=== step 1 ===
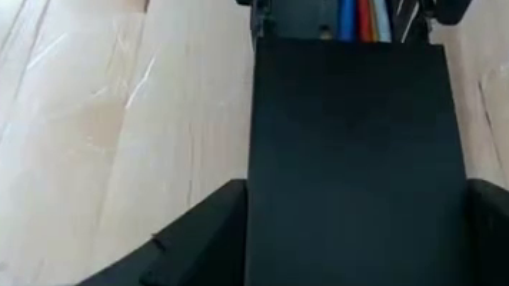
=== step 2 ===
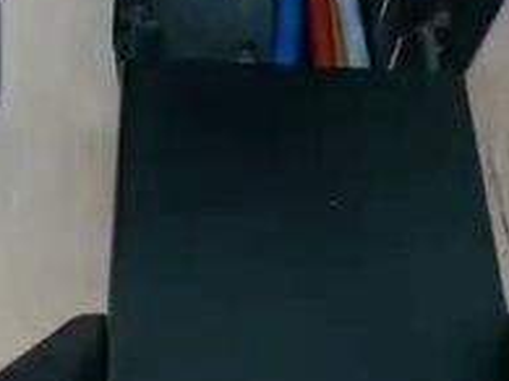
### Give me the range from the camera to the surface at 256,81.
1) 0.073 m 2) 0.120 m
2)

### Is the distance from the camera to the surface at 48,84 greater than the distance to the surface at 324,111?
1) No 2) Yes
2)

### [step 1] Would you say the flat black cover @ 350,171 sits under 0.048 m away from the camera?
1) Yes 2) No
2)

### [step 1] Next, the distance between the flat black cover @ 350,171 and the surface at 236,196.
0.025 m

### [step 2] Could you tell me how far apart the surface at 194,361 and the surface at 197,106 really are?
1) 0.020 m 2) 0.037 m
2)

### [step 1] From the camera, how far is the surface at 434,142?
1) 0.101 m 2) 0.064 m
1)

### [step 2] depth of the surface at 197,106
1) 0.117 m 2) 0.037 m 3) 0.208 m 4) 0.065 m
1)

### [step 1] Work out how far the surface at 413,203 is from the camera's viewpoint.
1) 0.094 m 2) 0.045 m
1)

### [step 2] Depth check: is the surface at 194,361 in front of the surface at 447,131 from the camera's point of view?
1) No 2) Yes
2)

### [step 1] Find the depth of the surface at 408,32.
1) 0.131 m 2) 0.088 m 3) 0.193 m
1)

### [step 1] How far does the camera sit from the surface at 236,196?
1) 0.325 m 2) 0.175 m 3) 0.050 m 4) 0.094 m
4)

